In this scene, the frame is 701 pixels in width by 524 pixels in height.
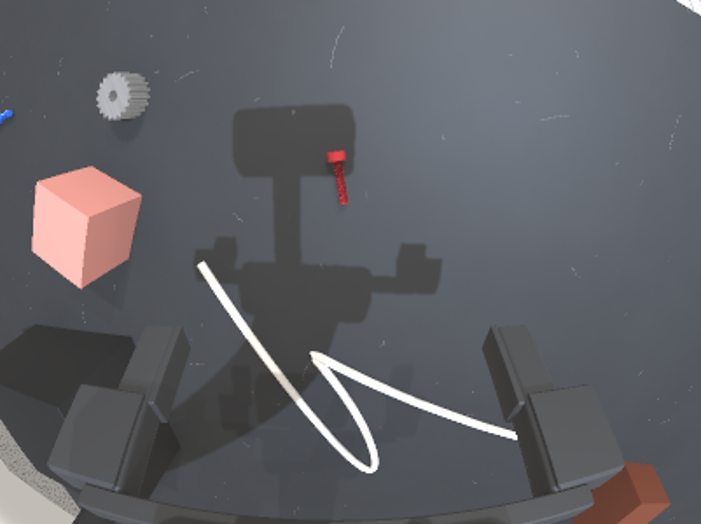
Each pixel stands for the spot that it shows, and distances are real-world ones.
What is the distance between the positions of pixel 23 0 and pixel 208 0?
199 mm

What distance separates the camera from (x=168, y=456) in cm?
28.9

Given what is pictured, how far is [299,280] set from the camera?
0.222 meters

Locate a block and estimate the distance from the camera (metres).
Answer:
(621, 507), 0.223 metres

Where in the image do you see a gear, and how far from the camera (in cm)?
(123, 95), 17.1 cm

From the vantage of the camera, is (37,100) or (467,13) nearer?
(467,13)

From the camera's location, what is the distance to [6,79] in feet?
0.623

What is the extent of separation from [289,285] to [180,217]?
0.082 m

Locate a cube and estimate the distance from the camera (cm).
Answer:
(84, 224), 16.9 cm

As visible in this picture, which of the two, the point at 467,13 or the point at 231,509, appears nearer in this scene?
the point at 467,13

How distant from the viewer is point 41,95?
0.635ft

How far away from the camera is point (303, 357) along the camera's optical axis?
0.244m

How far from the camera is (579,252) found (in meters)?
0.192

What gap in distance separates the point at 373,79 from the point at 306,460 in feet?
0.962

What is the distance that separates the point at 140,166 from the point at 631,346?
1.181 ft

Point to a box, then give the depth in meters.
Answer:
[49,386], 0.195 meters

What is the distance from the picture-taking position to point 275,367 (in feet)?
0.805

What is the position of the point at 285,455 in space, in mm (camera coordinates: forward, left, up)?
(289, 55, -169)

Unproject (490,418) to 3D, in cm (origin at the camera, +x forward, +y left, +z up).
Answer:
(24.5, -10.5, -11.6)

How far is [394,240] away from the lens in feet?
0.672

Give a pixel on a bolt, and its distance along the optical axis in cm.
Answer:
[340,173], 18.8 cm

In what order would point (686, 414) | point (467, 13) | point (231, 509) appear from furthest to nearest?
1. point (231, 509)
2. point (686, 414)
3. point (467, 13)
